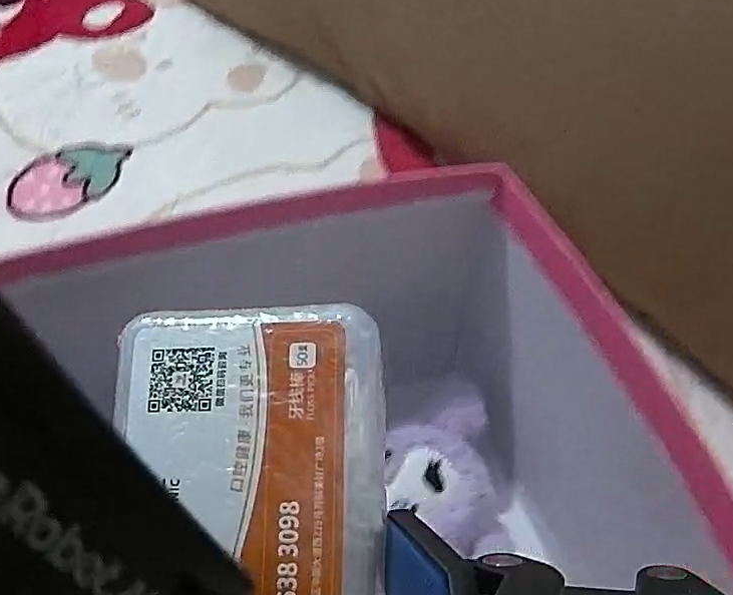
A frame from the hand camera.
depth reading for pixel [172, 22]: 21.2 in
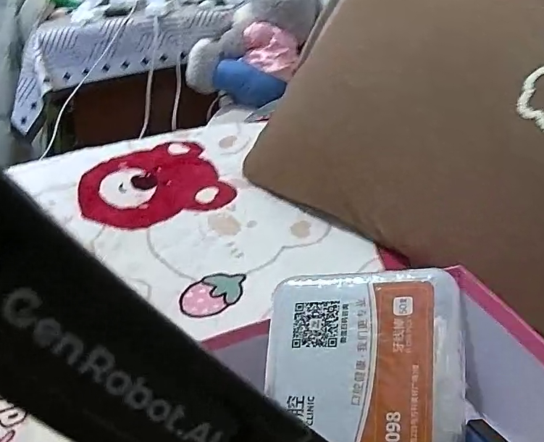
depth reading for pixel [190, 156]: 32.5 in
